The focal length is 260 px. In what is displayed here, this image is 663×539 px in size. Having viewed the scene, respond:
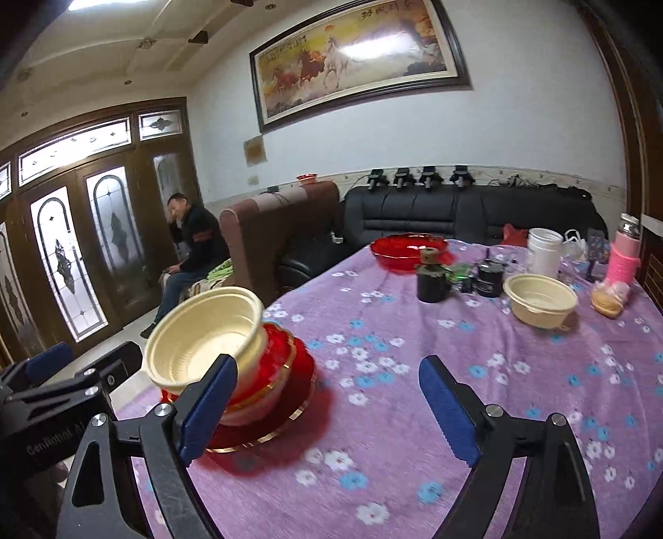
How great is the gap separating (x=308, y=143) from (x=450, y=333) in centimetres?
208.5

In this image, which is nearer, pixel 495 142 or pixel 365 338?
pixel 365 338

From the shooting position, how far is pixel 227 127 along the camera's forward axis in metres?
2.329

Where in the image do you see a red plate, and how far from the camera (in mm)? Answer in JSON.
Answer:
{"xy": [408, 249], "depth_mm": 675}

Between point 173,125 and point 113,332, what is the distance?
2.683 meters

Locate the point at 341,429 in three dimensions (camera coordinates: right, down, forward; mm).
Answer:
(16, 152, 243)

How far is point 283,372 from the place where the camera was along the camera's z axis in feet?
0.765

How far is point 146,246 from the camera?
246.4 centimetres

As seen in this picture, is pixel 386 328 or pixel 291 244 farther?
pixel 291 244

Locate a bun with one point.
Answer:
(607, 303)

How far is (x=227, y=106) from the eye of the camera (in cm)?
219.1

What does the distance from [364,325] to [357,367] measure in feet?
0.321

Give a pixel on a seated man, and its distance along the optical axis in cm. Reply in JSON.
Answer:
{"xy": [191, 245], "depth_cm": 187.7}

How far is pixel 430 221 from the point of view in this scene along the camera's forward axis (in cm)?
141.7

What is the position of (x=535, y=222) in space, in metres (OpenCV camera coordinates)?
(1.178, -0.362, 1.051)

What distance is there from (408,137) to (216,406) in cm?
188.2

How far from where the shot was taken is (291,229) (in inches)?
62.92

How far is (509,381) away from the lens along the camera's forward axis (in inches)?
9.39

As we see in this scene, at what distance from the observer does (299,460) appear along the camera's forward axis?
21.1 centimetres

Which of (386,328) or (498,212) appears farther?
(498,212)

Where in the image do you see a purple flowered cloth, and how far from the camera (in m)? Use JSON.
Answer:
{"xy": [414, 415], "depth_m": 0.241}

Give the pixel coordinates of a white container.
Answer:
(545,249)

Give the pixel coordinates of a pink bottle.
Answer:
[624, 257]
